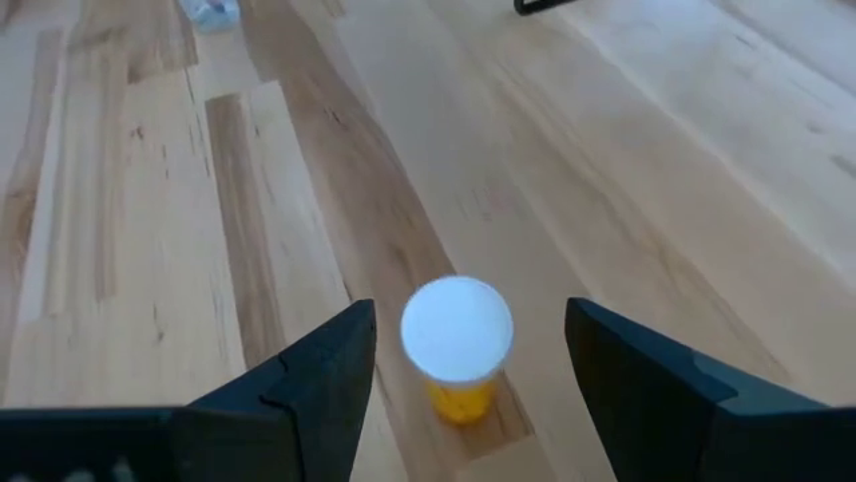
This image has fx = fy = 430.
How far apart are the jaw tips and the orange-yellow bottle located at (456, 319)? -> 1.1cm
